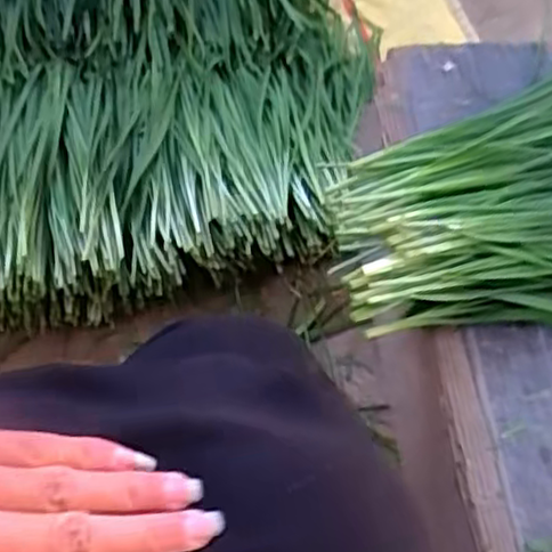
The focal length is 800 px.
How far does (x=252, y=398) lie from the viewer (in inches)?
10.64

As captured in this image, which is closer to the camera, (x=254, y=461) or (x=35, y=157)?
(x=254, y=461)

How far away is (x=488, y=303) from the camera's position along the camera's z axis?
527 millimetres

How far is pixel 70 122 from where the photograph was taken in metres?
0.854

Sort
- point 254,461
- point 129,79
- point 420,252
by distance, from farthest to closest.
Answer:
1. point 129,79
2. point 420,252
3. point 254,461

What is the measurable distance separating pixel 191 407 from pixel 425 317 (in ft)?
0.952

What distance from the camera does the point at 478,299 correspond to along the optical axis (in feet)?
1.717

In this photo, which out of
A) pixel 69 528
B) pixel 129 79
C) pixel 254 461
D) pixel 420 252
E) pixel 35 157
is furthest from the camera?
pixel 129 79

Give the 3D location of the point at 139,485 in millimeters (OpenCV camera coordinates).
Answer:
(-41, 63, 239)

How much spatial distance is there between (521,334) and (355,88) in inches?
21.74

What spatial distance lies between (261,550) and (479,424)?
298mm

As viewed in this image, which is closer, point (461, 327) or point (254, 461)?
point (254, 461)

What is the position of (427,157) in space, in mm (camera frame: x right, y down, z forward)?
(108, -86, 585)

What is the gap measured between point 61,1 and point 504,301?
687 millimetres

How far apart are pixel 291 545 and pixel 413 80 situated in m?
0.493

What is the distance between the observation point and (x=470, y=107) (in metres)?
0.645

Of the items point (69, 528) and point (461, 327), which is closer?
point (69, 528)

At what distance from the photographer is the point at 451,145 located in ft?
1.941

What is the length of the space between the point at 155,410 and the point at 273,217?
549 mm

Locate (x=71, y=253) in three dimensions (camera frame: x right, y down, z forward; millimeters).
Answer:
(-196, -21, 747)

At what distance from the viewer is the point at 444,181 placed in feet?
1.863

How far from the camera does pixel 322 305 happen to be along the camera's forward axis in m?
0.867

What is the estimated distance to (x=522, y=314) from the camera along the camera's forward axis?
0.534m
